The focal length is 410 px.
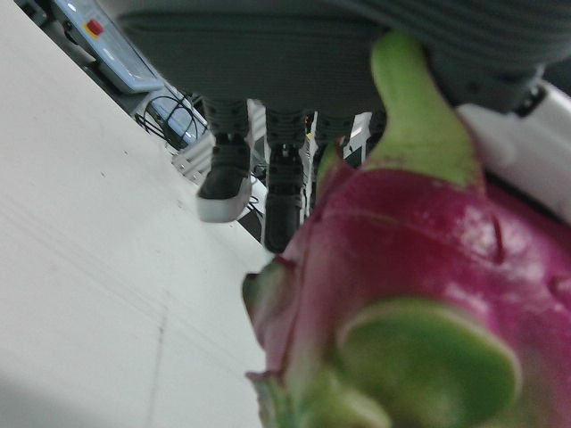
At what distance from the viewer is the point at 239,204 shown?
17.6 centimetres

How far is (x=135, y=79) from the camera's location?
80.3 centimetres

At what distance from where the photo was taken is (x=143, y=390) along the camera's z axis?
390mm

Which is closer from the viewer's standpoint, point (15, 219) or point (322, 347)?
point (322, 347)

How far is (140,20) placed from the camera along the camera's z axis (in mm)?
83

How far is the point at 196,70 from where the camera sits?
0.09 metres

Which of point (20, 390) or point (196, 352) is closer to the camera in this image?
point (20, 390)

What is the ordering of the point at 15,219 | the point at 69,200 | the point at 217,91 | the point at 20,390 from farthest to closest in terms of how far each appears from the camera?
the point at 69,200, the point at 15,219, the point at 20,390, the point at 217,91

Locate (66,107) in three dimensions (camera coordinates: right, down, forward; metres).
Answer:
(-0.303, -0.145, 0.566)

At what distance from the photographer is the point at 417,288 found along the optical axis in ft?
0.22

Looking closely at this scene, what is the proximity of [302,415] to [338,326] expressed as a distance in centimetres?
2.0

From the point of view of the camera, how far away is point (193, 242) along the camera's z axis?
0.65 metres

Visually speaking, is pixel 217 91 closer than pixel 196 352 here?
Yes

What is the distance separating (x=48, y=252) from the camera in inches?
15.38

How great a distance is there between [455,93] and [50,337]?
0.37 m

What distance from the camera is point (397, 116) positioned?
0.08m

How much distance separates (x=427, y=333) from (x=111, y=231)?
48.5cm

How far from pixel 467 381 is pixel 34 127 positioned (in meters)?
0.54

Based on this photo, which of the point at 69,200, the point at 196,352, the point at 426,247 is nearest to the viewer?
the point at 426,247

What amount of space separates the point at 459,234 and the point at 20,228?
1.357ft

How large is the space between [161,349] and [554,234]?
1.436 ft

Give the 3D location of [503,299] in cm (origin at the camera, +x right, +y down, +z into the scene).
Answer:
(3.6, 1.4, 6.8)

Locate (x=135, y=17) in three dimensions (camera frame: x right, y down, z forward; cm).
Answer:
(-3.1, -3.9, 8.3)
